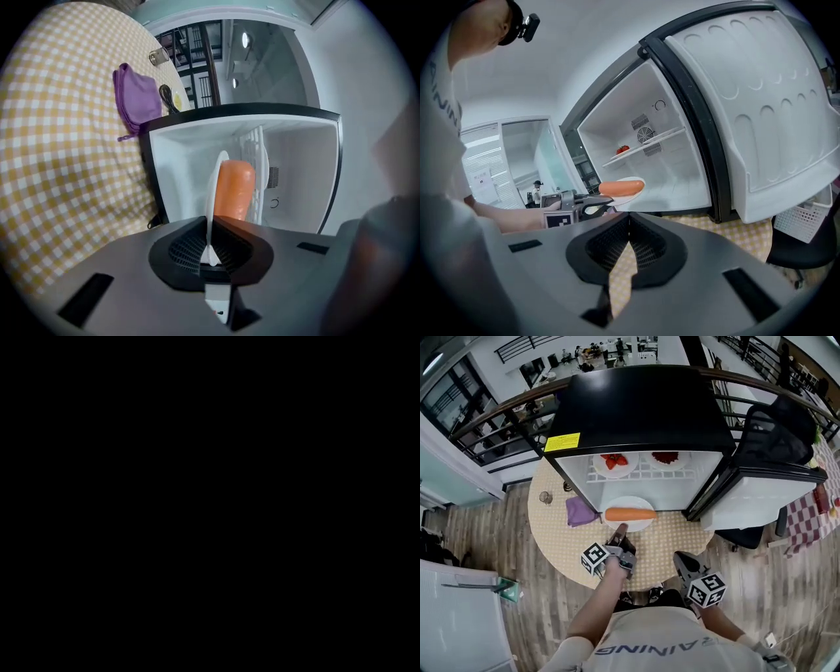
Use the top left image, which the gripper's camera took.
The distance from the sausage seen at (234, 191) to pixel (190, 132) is 141 mm.
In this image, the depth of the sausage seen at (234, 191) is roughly 106 mm.
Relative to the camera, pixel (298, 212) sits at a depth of 271 mm.
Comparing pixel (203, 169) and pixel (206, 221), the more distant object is pixel (203, 169).
